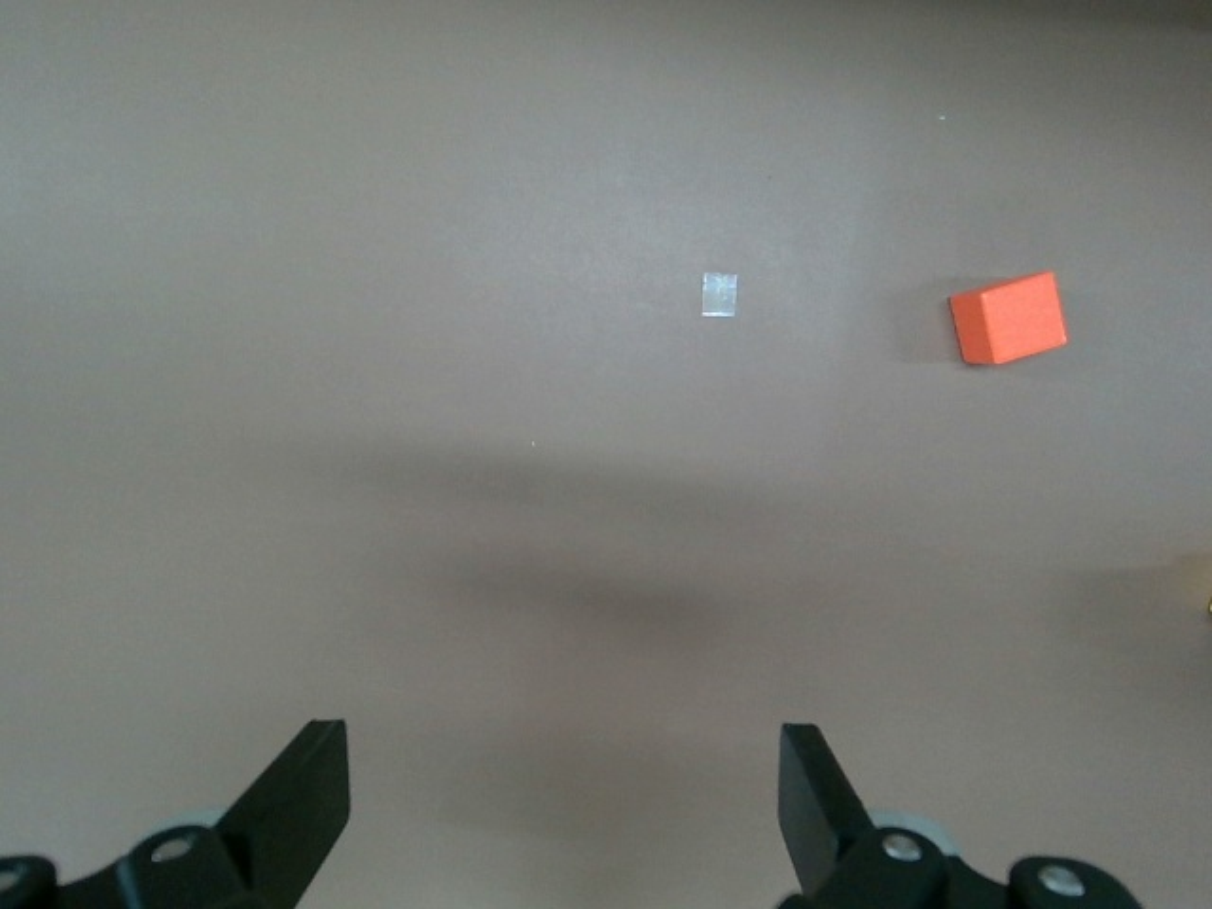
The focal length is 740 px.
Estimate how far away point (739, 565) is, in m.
0.552
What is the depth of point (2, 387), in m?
0.539
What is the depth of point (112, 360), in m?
0.534
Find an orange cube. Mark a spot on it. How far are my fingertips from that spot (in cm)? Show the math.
Where the fingertips would meet: pixel (565, 740), depth ≈ 16.4 cm
Orange cube: pixel (1008, 320), depth ≈ 47.7 cm
Ahead = object depth - fingertip depth = 47.7 - 16.4 = 31.3 cm
Right of the fingertips ≈ 27.0 cm
Down from the fingertips ≈ -15.5 cm
Total distance = √(ahead² + right² + down²) = √(31.3² + 27.0² + (-15.5)²) = 44.1 cm
